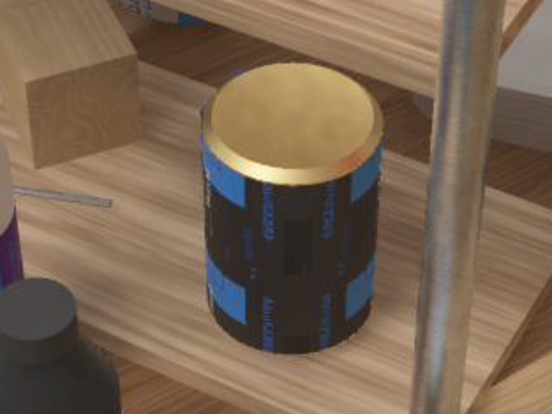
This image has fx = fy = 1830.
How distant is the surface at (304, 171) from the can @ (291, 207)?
1.7 centimeters

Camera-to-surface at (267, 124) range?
74.1 centimeters

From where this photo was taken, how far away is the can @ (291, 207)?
73.0 centimeters

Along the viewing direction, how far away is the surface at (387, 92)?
94.3 centimeters

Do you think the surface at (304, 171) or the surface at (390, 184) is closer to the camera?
the surface at (304, 171)

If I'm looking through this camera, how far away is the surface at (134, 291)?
82.5 centimeters

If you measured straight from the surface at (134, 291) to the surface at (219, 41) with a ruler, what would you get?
19.8 centimeters

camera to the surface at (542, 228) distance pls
85.6 centimeters

